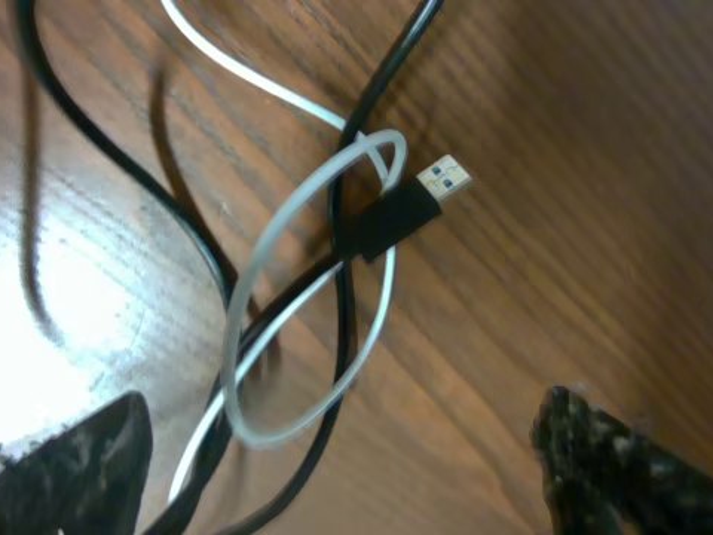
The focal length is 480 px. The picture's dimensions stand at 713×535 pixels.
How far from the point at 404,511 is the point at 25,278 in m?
0.17

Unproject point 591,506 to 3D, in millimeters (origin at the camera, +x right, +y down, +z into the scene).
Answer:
(41, 41, 85)

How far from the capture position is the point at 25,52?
0.14 meters

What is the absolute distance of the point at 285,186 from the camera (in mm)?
161

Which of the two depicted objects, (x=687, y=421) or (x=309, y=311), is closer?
(x=309, y=311)

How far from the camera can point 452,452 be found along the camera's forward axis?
0.20 meters

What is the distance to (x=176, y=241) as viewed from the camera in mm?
159

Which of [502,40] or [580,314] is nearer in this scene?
[502,40]

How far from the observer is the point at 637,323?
7.84 inches

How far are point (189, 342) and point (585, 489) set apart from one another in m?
0.13

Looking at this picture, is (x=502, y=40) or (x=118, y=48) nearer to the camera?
(x=118, y=48)

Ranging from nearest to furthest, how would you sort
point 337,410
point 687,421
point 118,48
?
point 118,48, point 337,410, point 687,421

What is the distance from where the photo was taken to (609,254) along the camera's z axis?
190mm

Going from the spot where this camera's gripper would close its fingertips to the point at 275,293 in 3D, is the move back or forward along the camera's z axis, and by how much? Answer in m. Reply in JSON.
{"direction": "forward", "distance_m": 0.074}

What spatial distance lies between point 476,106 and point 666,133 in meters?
0.07

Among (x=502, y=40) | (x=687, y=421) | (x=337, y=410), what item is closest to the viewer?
(x=502, y=40)

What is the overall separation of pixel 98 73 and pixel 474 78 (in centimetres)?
12.1

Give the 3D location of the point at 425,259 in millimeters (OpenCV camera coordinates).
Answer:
(25, -3, 176)

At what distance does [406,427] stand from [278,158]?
0.372 ft

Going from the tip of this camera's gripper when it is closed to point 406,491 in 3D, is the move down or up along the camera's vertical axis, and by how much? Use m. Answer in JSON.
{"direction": "down", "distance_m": 0.057}

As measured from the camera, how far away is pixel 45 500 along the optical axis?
6.5cm

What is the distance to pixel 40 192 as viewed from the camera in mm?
147

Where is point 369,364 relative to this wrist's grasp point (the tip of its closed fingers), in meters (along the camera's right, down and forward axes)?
(0.009, 0.002, 0.087)

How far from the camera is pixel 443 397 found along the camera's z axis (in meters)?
0.19

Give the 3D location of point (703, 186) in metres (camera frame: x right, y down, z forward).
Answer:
(0.133, -0.031, 0.190)

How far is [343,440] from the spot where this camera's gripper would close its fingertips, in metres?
0.10
